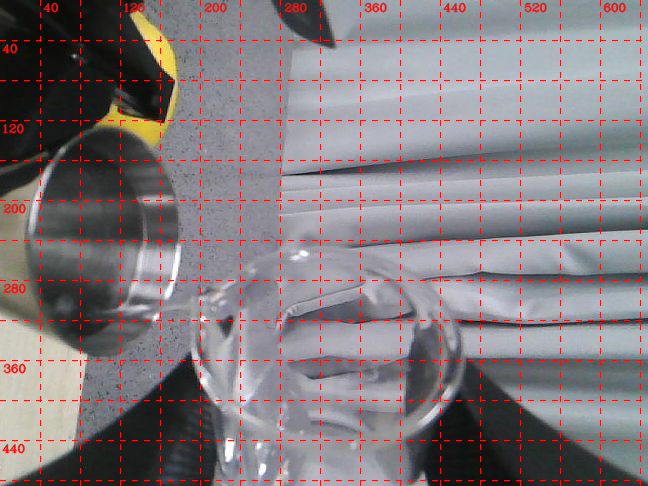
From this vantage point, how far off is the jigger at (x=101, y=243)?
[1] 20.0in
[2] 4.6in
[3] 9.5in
2
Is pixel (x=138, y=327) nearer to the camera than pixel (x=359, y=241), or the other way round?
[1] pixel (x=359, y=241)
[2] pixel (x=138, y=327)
2
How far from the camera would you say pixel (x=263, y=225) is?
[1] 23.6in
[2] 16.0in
1
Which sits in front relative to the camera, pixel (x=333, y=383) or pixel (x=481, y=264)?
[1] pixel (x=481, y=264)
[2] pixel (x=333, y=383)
2
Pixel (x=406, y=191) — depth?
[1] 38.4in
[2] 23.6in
2
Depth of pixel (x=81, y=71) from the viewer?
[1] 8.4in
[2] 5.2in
2
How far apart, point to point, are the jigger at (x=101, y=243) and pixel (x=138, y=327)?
0.8in
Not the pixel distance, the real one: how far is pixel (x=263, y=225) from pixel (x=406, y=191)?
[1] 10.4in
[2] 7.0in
2
